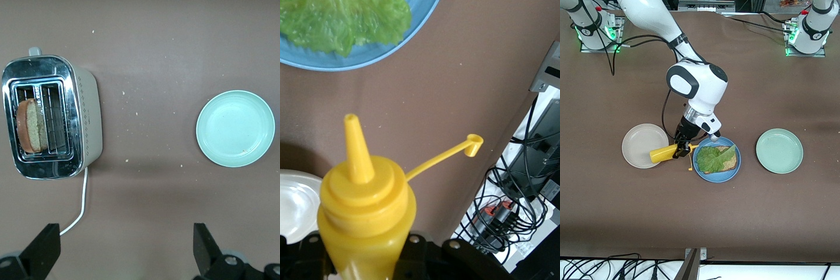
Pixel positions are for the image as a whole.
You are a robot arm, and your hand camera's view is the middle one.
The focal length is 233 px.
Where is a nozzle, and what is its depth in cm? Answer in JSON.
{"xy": [356, 142], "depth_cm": 9.6}
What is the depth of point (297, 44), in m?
0.175
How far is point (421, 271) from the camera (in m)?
0.088
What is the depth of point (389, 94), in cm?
27.4
